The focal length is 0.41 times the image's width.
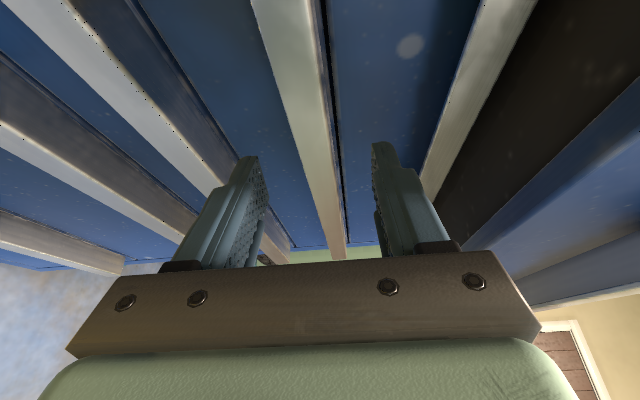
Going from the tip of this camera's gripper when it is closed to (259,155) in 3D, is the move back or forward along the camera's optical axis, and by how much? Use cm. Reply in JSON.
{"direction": "forward", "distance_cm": 10.1}

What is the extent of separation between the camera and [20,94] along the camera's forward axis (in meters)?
0.173

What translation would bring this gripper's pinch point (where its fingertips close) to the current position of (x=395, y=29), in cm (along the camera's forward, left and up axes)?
(0.4, -4.4, 8.0)

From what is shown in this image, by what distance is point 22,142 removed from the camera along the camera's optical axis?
176mm

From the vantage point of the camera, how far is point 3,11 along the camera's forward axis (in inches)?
5.52

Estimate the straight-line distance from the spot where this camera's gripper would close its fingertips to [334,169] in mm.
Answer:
70

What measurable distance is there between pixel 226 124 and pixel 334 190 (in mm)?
104

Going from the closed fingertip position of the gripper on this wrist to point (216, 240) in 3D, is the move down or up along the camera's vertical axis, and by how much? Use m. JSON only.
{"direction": "down", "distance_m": 0.029}

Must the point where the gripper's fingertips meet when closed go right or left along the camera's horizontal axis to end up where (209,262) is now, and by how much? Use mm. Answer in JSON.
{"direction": "left", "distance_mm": 33}

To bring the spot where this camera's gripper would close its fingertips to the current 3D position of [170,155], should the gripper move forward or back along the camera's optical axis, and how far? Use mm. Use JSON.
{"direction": "forward", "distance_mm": 41}

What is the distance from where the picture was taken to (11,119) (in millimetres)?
167

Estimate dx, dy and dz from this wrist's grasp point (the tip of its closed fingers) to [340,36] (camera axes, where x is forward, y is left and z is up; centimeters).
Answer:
(0.6, -1.3, 7.8)

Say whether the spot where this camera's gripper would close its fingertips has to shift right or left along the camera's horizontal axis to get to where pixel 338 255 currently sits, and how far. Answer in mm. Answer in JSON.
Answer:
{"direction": "right", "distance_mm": 30}

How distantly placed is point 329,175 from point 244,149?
0.080 metres

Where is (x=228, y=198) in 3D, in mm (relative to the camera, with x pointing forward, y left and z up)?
(115, 38, 1)

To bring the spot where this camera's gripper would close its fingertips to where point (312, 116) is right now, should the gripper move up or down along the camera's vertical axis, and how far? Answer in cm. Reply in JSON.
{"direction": "up", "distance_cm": 3.4}

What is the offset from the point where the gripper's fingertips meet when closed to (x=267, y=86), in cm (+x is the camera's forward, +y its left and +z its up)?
(3.4, 3.3, 6.1)

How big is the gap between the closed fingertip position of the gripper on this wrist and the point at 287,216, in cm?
22.8

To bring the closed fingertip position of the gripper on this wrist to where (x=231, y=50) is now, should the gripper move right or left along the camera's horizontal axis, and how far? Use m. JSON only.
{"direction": "left", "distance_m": 0.050}

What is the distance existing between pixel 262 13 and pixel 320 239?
0.375 meters
